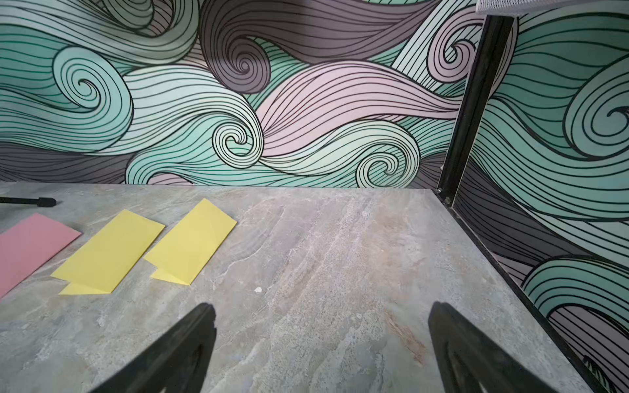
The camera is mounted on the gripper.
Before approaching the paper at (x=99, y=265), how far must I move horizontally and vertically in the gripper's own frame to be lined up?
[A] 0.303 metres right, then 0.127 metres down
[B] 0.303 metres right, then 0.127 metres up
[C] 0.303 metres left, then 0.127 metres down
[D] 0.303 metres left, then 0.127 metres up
[C] 0.303 metres left, then 0.127 metres down
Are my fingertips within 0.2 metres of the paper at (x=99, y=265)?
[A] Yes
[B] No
[B] No
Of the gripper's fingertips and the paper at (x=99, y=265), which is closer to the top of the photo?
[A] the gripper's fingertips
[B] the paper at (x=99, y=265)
[B] the paper at (x=99, y=265)
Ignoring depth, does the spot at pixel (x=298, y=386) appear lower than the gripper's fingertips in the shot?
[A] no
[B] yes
[B] yes
